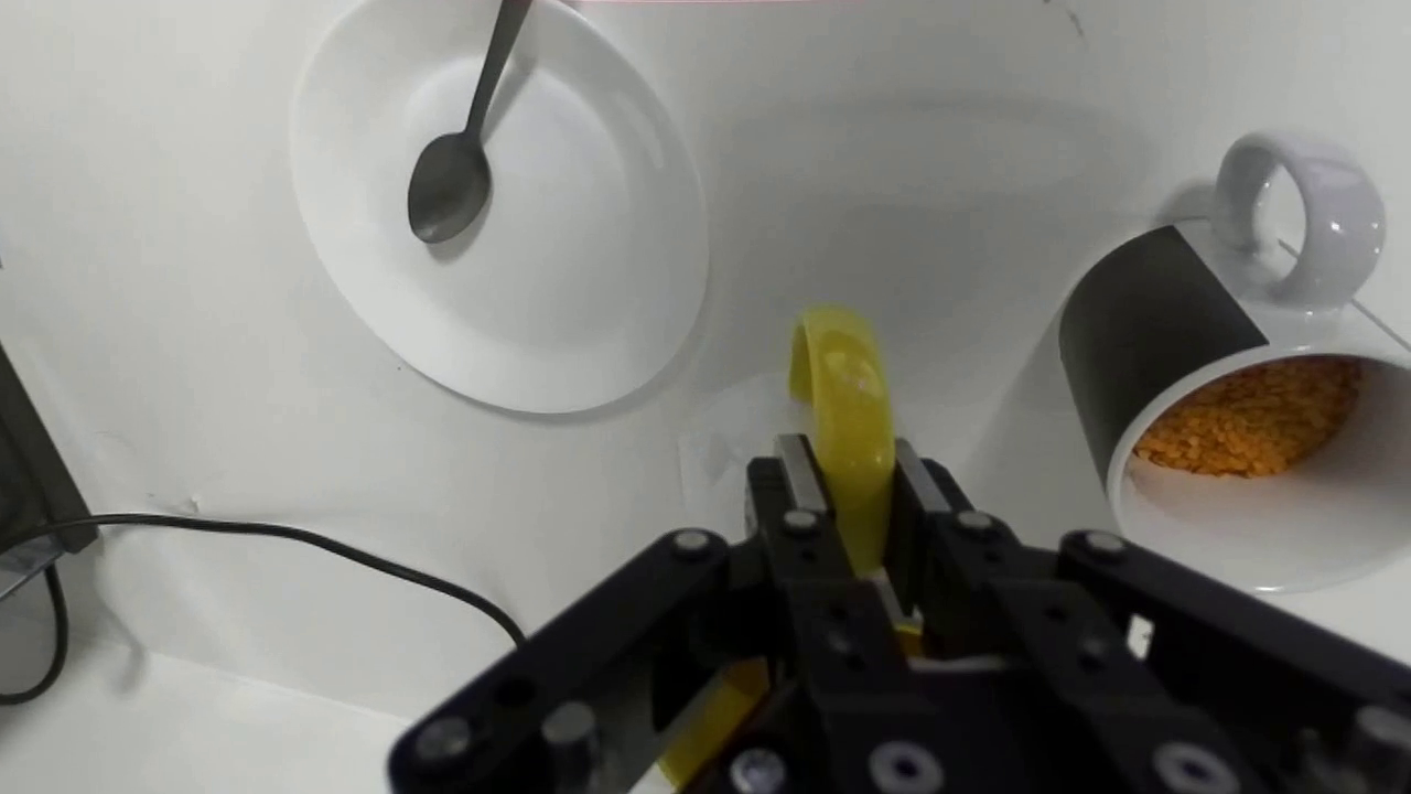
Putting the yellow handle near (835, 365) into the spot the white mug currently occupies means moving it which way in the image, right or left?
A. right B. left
A. right
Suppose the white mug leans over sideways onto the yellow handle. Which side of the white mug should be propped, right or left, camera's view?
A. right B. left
B. left
